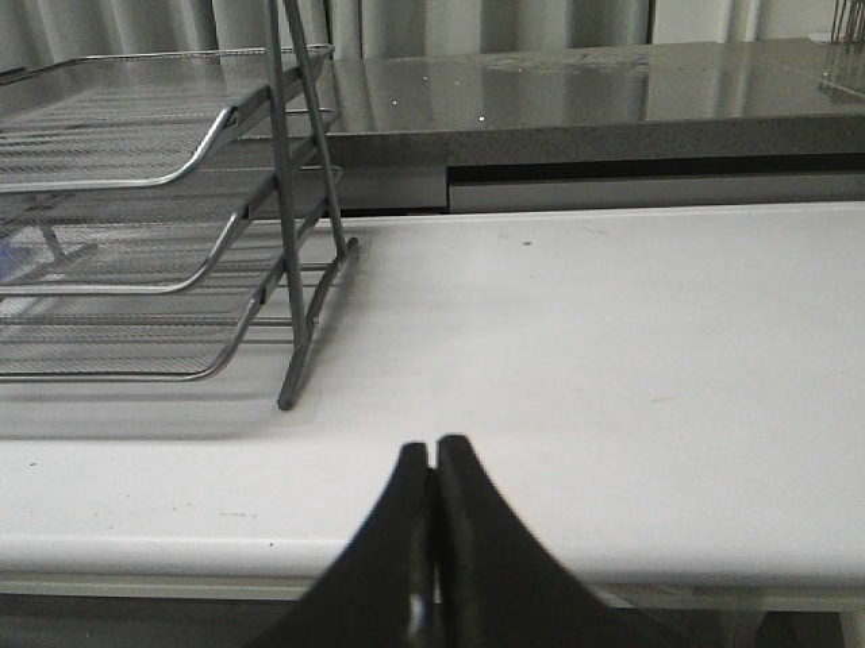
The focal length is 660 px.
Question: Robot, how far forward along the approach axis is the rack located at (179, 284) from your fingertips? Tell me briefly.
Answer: That'd be 0.26 m.

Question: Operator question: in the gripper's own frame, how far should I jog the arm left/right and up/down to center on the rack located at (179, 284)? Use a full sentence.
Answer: It's 0.15 m left and 0.05 m down in the gripper's frame.

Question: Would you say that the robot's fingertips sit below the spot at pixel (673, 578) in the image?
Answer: No.

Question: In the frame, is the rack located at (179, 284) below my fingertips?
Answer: No.

